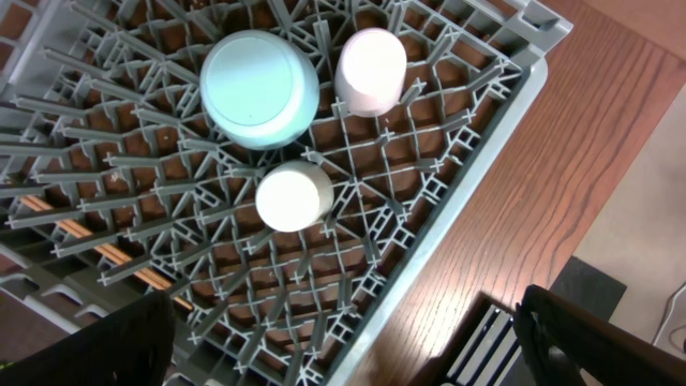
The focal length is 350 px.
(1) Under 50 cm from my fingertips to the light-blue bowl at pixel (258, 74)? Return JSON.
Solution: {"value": true}
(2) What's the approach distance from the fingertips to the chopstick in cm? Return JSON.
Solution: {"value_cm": 27.0}
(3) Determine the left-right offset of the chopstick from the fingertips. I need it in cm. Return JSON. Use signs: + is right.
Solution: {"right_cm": -27.1}
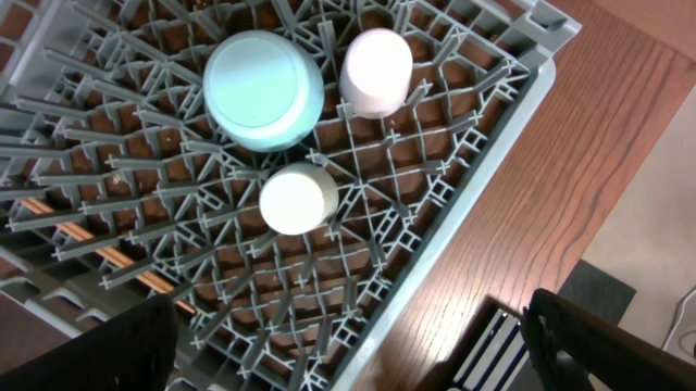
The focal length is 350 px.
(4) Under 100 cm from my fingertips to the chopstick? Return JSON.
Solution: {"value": true}
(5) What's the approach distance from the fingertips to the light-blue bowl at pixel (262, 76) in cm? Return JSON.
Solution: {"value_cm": 26.1}
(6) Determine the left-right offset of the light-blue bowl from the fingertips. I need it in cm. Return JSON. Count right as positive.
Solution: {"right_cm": -7.6}
